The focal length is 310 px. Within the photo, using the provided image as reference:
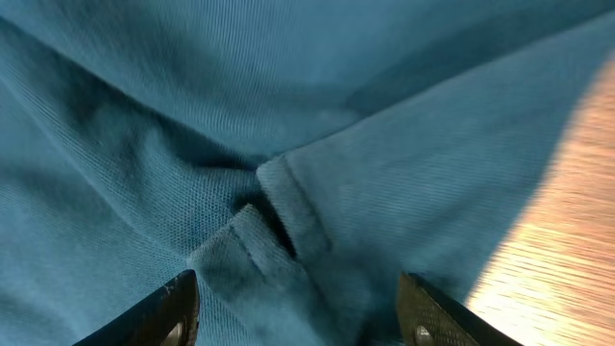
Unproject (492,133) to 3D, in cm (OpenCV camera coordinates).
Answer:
(6.8, -1.4, 11.3)

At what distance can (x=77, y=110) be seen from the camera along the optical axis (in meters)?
0.11

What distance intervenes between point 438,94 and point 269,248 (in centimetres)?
8.3

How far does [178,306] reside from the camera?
0.255ft

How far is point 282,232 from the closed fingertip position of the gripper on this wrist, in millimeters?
28

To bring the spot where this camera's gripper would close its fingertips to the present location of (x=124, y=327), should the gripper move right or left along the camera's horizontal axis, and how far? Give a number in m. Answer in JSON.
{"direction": "left", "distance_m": 0.035}

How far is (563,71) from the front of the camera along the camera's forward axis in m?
0.11

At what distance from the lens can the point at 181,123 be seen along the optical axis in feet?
0.39

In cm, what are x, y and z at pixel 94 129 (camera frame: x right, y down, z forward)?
(-7.7, -1.6, 11.3)

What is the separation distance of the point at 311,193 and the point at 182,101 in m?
0.06

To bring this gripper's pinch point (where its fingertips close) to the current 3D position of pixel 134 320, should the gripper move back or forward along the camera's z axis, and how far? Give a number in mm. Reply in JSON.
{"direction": "back", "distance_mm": 32}

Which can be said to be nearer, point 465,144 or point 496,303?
point 465,144

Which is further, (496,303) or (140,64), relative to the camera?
(496,303)

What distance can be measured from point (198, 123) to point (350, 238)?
0.07m

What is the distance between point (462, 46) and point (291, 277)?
0.10 metres

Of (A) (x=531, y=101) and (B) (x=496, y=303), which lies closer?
(A) (x=531, y=101)

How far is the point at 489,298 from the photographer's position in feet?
0.44

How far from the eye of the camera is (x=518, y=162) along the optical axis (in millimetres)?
115

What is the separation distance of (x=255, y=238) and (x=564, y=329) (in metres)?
0.14

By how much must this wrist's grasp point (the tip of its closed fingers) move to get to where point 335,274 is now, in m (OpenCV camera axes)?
(0.013, 0.006, 0.030)

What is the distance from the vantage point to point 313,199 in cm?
12.1

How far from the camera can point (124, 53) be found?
113 millimetres

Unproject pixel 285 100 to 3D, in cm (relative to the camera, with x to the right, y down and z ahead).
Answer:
(-0.7, -2.7, 11.9)

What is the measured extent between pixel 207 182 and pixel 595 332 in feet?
0.57

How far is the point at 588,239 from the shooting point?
12.4 cm
